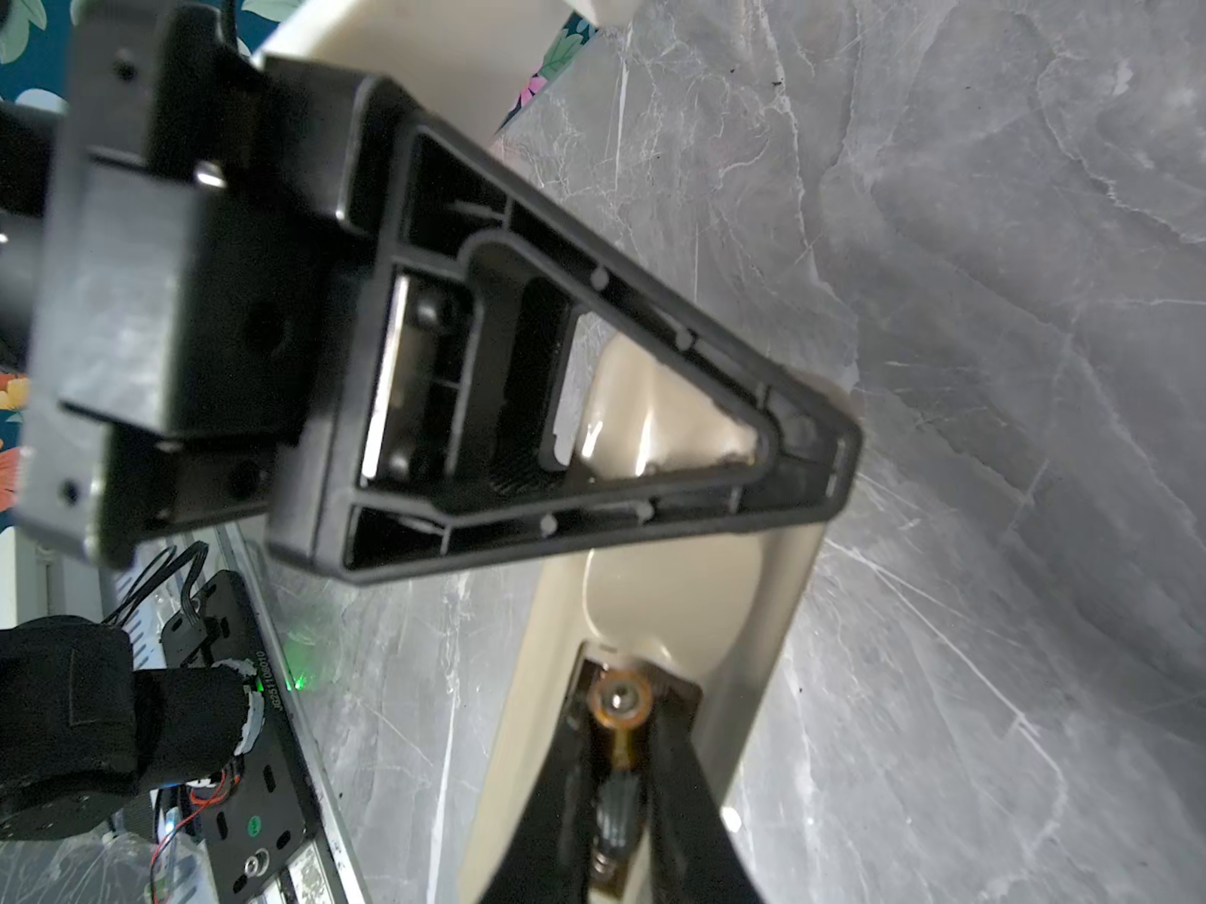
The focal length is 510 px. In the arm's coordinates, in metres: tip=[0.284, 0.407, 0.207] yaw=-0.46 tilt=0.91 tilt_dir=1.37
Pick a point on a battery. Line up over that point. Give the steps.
Battery: at (617, 735)
Going straight down, the gripper lands at: (615, 725)
Gap right in the picture ≈ 0.004 m
Gap up in the picture ≈ 0.000 m
Picture right, in the arm's axes = (cos(yaw), sin(yaw)) = (cos(-0.46), sin(-0.46)) = (0.896, -0.444)
Picture up, in the arm's axes = (-sin(yaw), cos(yaw)) = (0.444, 0.896)
Move = gap right · picture right + gap up · picture up = 0.004 · (0.896, -0.444) + 0.000 · (0.444, 0.896) = (0.004, -0.002) m
Goal = tip + move = (0.284, 0.407) + (0.004, -0.002) = (0.288, 0.405) m
Distance to move = √(0.004² + (-0.002)²) = 0.004 m
Lined up already (within 0.02 m)? 0.004 < 0.02, so yes
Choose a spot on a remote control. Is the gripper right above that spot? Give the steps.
Remote control: at (685, 603)
Going straight down, the gripper lands at: (615, 725)
Gap right in the picture ≈ 0.015 m
Gap up in the picture ≈ 0.019 m
Picture right, in the arm's axes = (cos(yaw), sin(yaw)) = (cos(-0.46), sin(-0.46)) = (0.896, -0.444)
Picture up, in the arm's axes = (-sin(yaw), cos(yaw)) = (0.444, 0.896)
Move = gap right · picture right + gap up · picture up = 0.015 · (0.896, -0.444) + 0.019 · (0.444, 0.896) = (0.022, 0.010) m
Goal = tip + move = (0.284, 0.407) + (0.022, 0.010) = (0.306, 0.417) m
Distance to move = √(0.022² + 0.010²) = 0.024 m
Lined up (within 0.02 m)? 0.024 ≥ 0.02, so no
